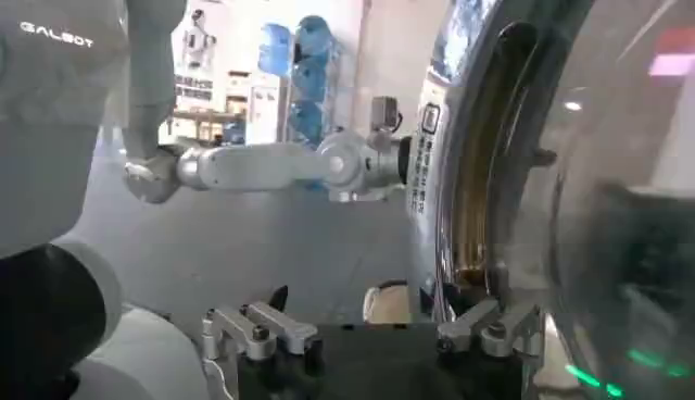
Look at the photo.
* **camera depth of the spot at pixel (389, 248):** 174 cm
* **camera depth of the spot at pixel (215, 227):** 165 cm
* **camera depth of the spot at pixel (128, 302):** 95 cm
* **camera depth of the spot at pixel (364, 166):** 51 cm
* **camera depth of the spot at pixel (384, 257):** 160 cm
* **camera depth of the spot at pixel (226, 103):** 321 cm
